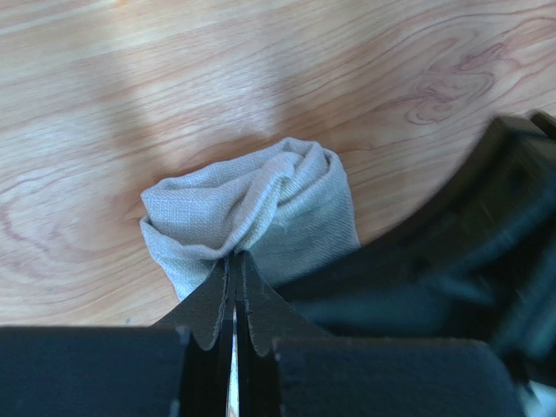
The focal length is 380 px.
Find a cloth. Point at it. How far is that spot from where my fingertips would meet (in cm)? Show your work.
Where the fingertips would meet: pixel (236, 260), depth ≈ 14.9 cm
Cloth: pixel (264, 204), depth ≈ 13.6 cm
Ahead = object depth - fingertip depth = 13.6 - 14.9 = -1.3 cm
Right of the fingertips ≈ 1.0 cm
Down from the fingertips ≈ -2.2 cm
Straight-line distance = sqrt(ahead^2 + right^2 + down^2) = sqrt((-1.3)^2 + 1.0^2 + (-2.2)^2) = 2.7 cm
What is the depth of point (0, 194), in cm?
13.4
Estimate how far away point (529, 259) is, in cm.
8.3
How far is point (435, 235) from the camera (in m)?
0.102
